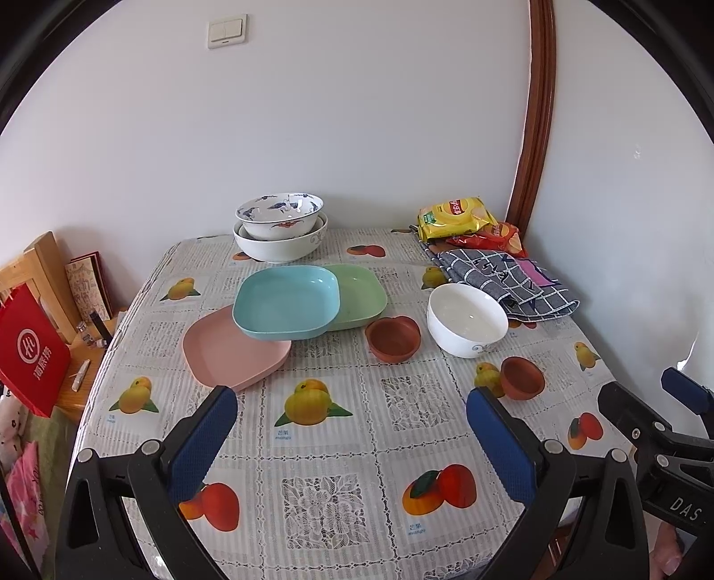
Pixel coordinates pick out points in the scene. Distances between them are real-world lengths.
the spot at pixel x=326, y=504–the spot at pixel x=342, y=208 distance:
0.622 m
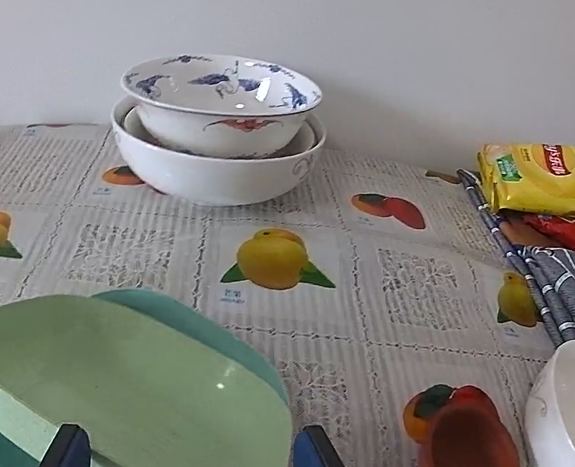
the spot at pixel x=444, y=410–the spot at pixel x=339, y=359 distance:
0.080 m
